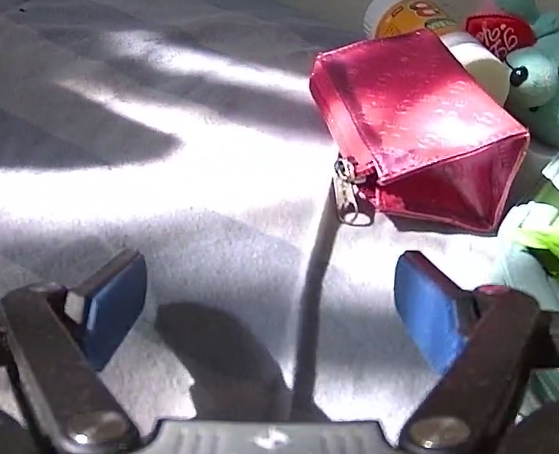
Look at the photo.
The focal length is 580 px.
point (391, 184) z distance from camera - 23 cm
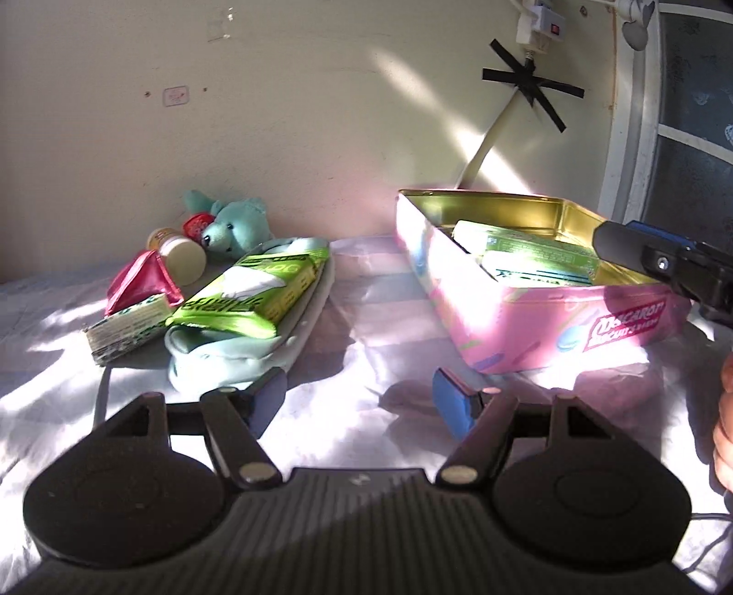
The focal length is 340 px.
point (571, 265) z distance from camera - 33 cm
